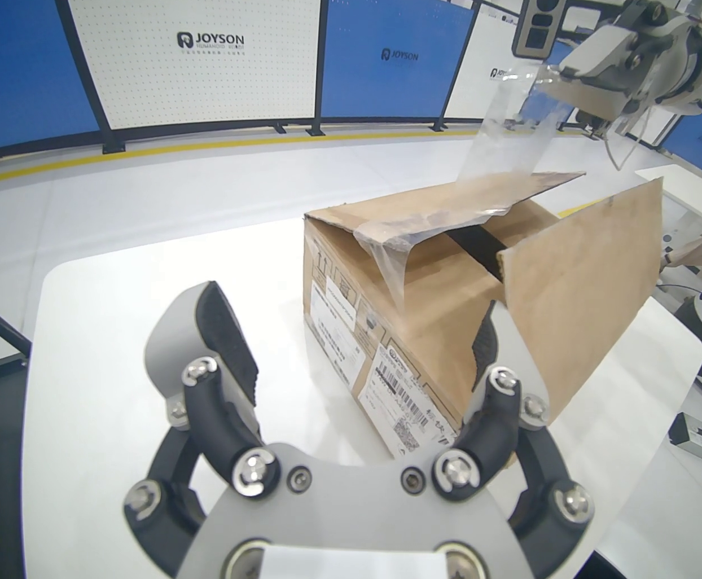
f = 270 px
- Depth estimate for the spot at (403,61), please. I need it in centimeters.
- The spot at (403,61) sits about 231 cm away.
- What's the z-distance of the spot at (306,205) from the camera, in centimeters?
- 166 cm, roughly.
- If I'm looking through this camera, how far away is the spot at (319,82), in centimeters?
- It's roughly 213 cm from the lens.
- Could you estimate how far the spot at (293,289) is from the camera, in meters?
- Depth: 0.40 m.
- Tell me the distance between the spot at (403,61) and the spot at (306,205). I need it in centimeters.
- Looks like 181 cm.
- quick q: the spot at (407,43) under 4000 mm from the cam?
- yes
